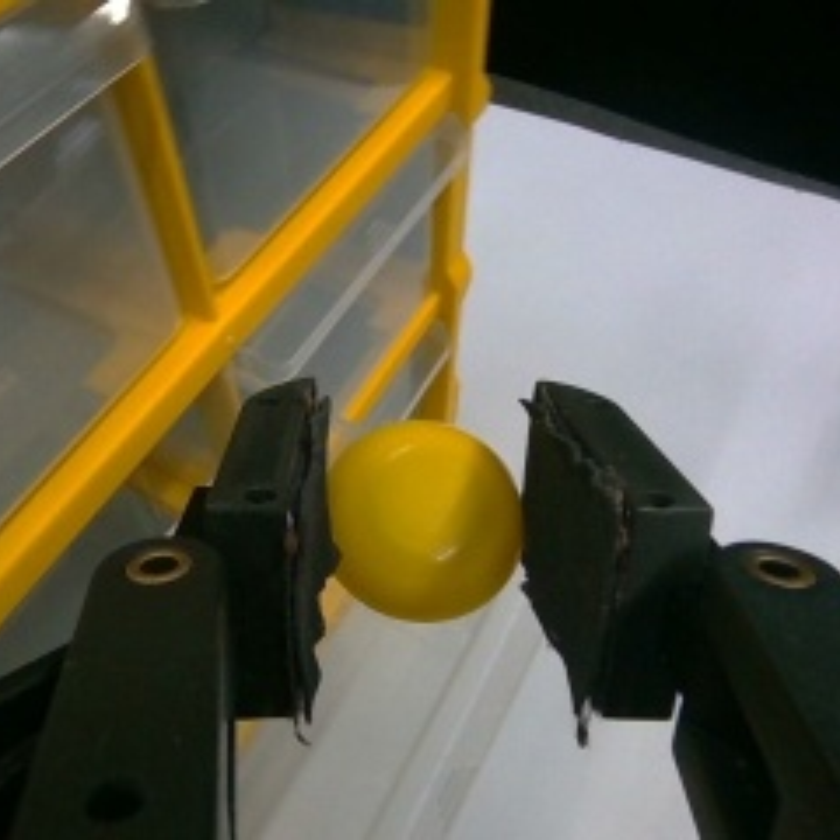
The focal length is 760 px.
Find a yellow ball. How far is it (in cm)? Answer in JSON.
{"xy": [425, 523], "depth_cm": 8.8}
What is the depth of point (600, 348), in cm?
44.4
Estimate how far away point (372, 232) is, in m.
0.221
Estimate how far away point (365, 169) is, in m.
0.211
